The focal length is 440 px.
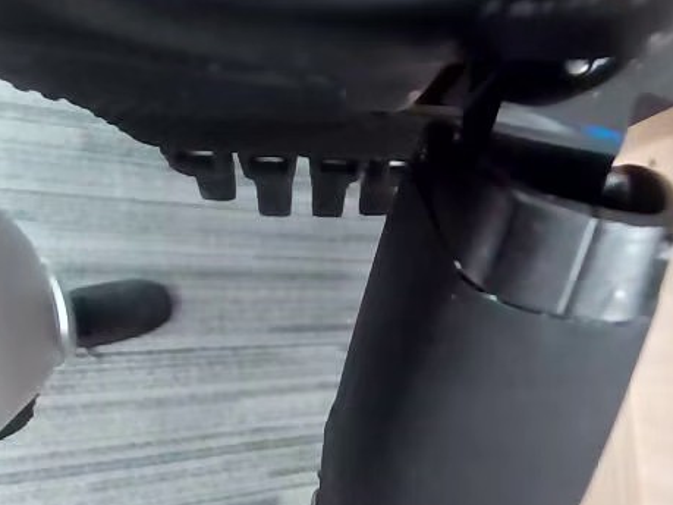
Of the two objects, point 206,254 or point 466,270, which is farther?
point 206,254

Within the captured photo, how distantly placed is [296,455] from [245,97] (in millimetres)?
588

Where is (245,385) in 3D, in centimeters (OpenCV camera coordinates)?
(-11.9, 17.2, 55.6)

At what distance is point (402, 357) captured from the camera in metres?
0.049

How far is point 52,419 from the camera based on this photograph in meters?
0.478

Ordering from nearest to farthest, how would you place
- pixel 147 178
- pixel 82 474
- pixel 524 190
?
pixel 524 190
pixel 82 474
pixel 147 178

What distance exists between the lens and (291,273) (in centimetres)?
60.4

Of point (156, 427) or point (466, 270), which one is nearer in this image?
point (466, 270)

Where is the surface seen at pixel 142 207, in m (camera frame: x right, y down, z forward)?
(-0.241, -0.054, 0.551)

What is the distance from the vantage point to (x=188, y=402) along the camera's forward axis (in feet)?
1.736

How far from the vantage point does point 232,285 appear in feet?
1.881

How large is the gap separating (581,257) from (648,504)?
85.9 centimetres

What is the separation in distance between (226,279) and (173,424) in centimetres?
18.8

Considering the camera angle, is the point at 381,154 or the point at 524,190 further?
the point at 381,154

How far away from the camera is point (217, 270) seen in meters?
0.569

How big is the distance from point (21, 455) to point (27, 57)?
570mm

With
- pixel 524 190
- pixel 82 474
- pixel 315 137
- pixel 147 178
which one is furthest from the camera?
pixel 147 178

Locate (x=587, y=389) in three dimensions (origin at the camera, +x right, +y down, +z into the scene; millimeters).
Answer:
(26, 15, 45)

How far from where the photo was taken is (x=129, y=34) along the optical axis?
0.139ft

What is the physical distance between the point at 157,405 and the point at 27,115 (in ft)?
1.220

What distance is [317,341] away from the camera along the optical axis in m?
0.601

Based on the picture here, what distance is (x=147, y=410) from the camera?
0.513 metres
